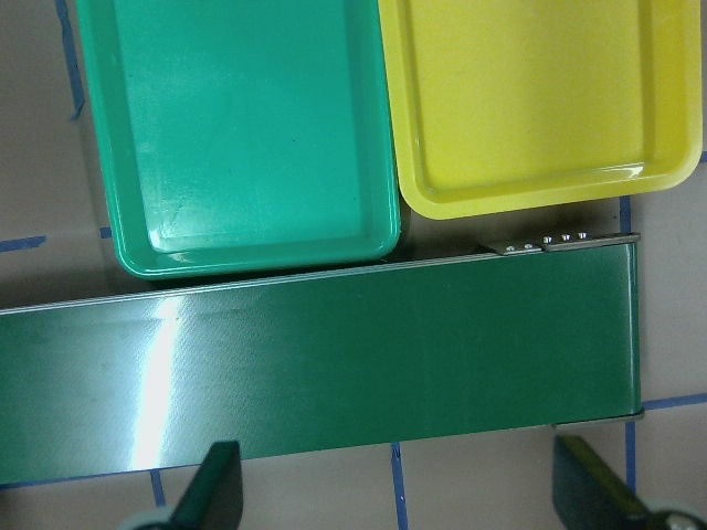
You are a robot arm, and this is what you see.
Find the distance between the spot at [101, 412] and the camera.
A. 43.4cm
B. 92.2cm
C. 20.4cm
A.
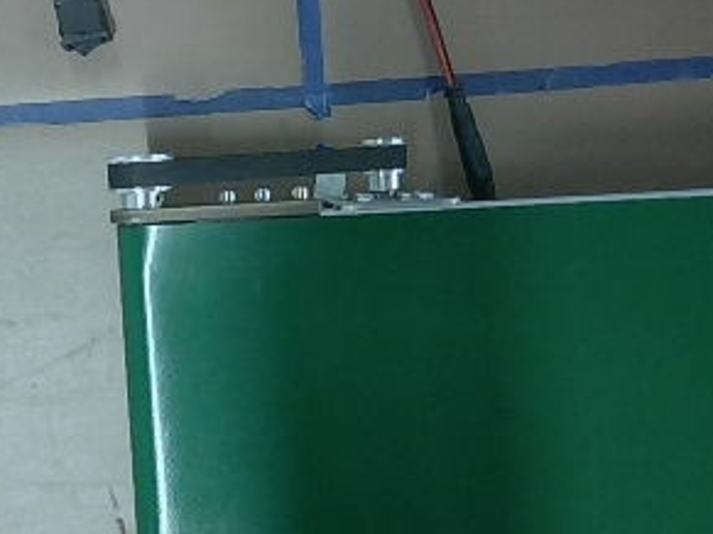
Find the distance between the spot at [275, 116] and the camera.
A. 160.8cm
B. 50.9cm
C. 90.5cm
B.
